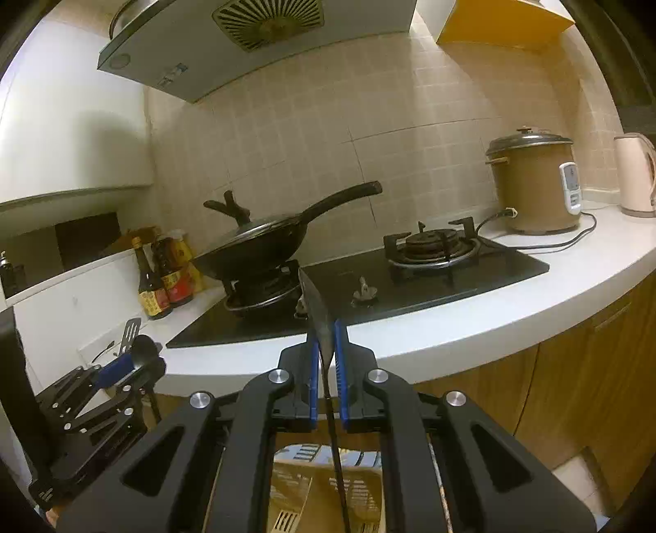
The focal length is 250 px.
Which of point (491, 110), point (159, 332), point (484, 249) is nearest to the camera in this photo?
point (484, 249)

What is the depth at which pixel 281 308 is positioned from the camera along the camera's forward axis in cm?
48.3

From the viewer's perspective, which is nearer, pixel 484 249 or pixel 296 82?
pixel 484 249

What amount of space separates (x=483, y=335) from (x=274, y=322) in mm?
327

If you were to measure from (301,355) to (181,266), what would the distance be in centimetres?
89.4

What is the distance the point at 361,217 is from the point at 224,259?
1.569ft

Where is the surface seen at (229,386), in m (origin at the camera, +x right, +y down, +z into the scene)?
(-0.133, 0.165, 0.302)

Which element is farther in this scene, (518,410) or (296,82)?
(296,82)

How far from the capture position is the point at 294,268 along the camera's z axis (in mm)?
595

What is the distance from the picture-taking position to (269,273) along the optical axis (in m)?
0.604

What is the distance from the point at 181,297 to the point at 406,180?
2.794 ft

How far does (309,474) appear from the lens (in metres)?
0.115

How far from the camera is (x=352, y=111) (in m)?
0.712

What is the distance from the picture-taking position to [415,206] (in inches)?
30.31

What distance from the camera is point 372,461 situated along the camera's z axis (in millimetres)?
238

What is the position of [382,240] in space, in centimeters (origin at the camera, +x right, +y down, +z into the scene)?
(18.3, -8.8, 81.6)

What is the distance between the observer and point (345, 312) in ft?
1.263
